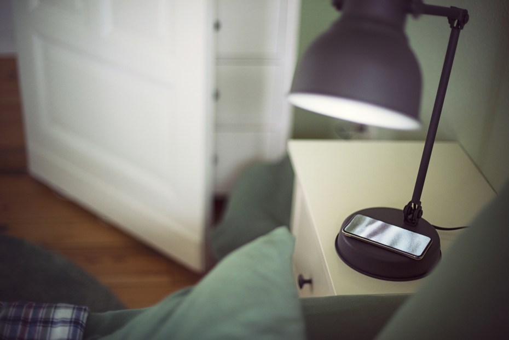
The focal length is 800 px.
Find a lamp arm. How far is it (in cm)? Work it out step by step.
Pixel: (431, 135)
Opposite edges: (410, 224), (461, 10)
Size in pixels = √((461 − 410)² + (224 − 10)²) = 220 px
True size ≈ 33.7 cm
Depth = focal length × true size / size in pixels = 800 × 33.7 / 220 = 122.5 cm
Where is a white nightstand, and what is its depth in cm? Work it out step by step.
Pixel: (372, 186)
Opposite edges: (292, 231), (474, 165)
Size in pixels = √((474 − 292)² + (231 − 165)²) = 194 px
True size ≈ 36.1 cm
Depth = focal length × true size / size in pixels = 800 × 36.1 / 194 = 148.9 cm
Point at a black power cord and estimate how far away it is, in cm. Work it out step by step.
Pixel: (449, 228)
Opposite edges: (433, 226), (468, 227)
Size in pixels = √((468 − 433)² + (227 − 226)²) = 35 px
True size ≈ 5.9 cm
Depth = focal length × true size / size in pixels = 800 × 5.9 / 35 = 134.9 cm
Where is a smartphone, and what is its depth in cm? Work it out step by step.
Pixel: (387, 236)
Opposite edges: (347, 225), (428, 248)
Size in pixels = √((428 − 347)² + (248 − 225)²) = 84 px
True size ≈ 13.3 cm
Depth = focal length × true size / size in pixels = 800 × 13.3 / 84 = 126.7 cm
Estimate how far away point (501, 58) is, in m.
1.44
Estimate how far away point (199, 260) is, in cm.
217.3
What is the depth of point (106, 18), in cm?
203.7
